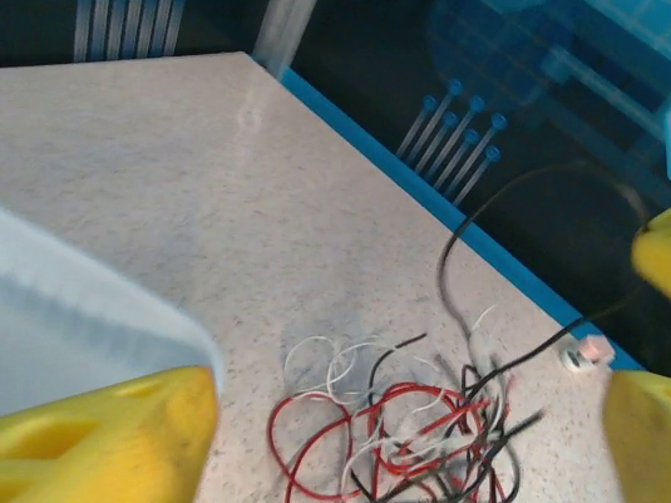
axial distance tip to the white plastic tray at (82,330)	7 inches
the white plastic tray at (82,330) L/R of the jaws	left
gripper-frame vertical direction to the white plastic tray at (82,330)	down
